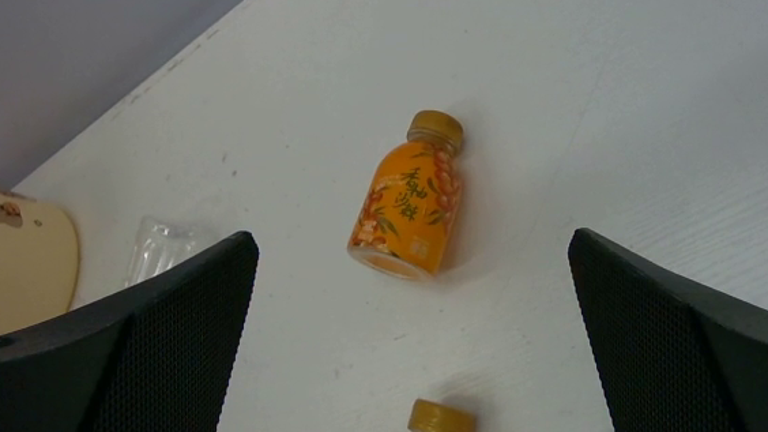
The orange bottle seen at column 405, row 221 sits twenty centimetres from the gripper's fingertips.
